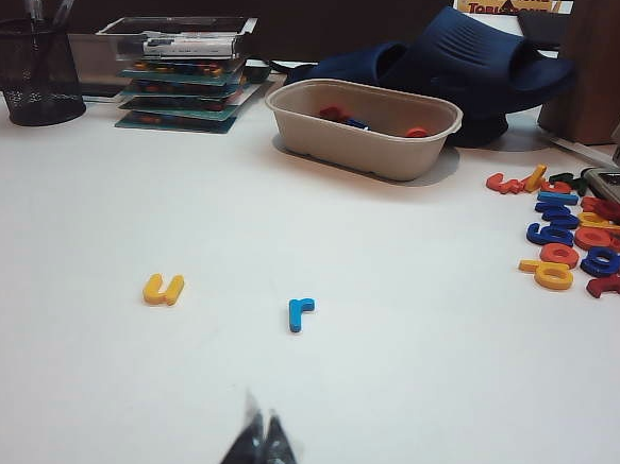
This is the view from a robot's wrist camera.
(1) How far from the camera would you say the surface at (170, 193) is in cm?
Solution: The surface at (170, 193) appears at a camera distance of 42.7 cm.
(2) How far from the camera would you say the surface at (95, 109) is in cm?
Solution: The surface at (95, 109) appears at a camera distance of 59.5 cm.
(3) How far from the camera would you say the surface at (214, 227) is in cm?
Solution: The surface at (214, 227) appears at a camera distance of 38.3 cm.
